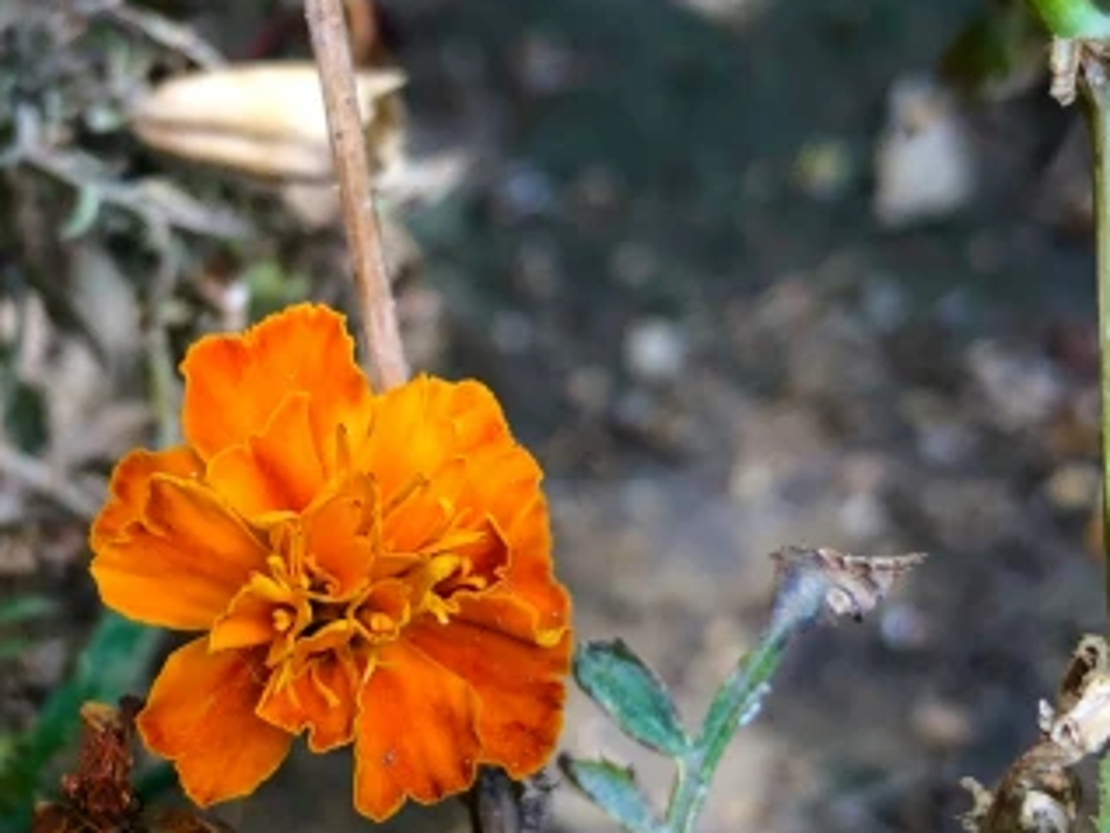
If you stretched a string from the orange marigold flower located at <337, 572> straight to the plant stalk located at <386, 372>, how long would it be?

23 mm

is the orange marigold flower closer than 110 mm to the camera

no

What's the range from the camera to the plant stalk located at <386, 372>?

241 mm

which is nearer, pixel <863, 309> or pixel <274, 383>

pixel <274, 383>

How far off is pixel <449, 236> from whoever took this picture?

477 mm

Compute the depth of pixel <155, 250> in camera coordinates.

305 mm

Could you tell me how far apart pixel <449, 236> and pixel <863, 309> really are?

70 mm

Q: distance between pixel <274, 383> and pixel <155, 250>?

81 mm

